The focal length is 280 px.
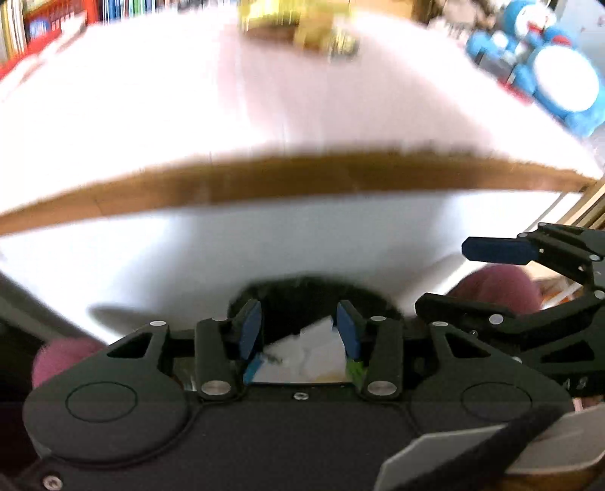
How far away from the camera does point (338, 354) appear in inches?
16.36

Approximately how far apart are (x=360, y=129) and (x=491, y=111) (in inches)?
8.29

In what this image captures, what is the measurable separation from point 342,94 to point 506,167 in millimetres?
179

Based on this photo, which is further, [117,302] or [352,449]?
[117,302]

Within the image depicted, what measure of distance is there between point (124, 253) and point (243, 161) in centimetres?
21.9

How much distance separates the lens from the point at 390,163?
0.637ft

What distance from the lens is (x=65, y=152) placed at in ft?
0.463

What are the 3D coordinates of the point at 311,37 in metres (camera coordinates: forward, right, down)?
(0.260, 0.013, -0.226)

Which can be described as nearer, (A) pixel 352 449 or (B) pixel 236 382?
(A) pixel 352 449

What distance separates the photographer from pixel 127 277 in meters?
0.331

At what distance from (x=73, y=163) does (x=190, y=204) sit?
0.099 m

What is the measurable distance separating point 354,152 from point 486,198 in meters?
0.273

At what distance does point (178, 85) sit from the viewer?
0.191 meters

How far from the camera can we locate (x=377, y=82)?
0.228m

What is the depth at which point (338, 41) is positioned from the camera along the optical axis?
25.1cm

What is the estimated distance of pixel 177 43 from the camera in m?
0.254

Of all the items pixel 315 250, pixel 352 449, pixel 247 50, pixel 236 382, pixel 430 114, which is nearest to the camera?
pixel 352 449

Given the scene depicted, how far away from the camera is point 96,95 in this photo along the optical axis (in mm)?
183

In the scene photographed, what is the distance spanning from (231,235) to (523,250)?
27.4 cm

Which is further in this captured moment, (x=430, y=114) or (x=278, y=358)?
(x=278, y=358)

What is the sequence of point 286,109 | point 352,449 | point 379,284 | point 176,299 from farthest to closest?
1. point 379,284
2. point 176,299
3. point 286,109
4. point 352,449

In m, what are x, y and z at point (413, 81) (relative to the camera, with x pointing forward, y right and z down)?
(0.247, 0.119, -0.165)

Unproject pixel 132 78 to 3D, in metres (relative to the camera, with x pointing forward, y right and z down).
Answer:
(0.199, -0.157, -0.150)
